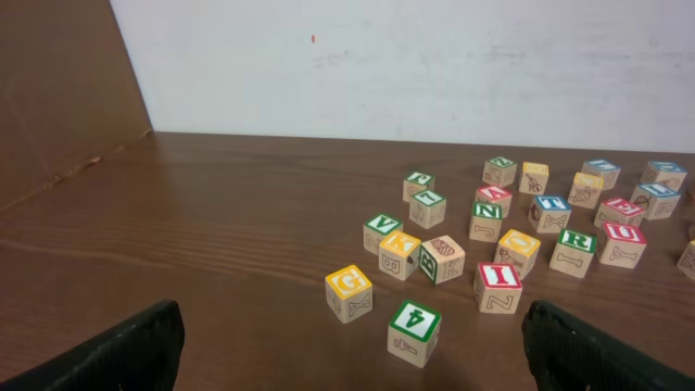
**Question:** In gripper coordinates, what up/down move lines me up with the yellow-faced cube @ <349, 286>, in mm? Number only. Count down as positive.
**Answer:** 121

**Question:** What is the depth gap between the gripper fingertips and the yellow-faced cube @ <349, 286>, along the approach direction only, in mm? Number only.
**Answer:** 156

